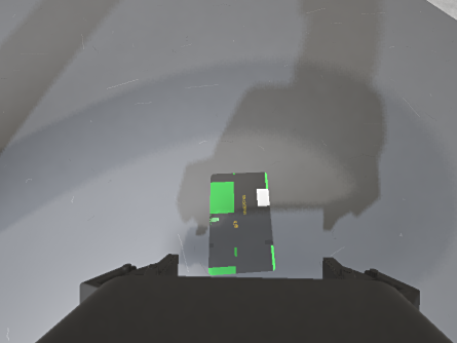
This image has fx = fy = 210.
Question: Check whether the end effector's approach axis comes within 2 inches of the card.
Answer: Yes

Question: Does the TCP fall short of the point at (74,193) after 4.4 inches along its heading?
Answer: No

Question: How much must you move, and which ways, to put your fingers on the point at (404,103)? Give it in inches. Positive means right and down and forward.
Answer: 7.2, -5.5, 4.5

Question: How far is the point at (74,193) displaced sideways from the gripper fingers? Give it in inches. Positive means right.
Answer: -6.2

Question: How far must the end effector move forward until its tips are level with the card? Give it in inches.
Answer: 1.6

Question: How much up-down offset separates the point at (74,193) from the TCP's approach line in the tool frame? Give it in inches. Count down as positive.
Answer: -1.7

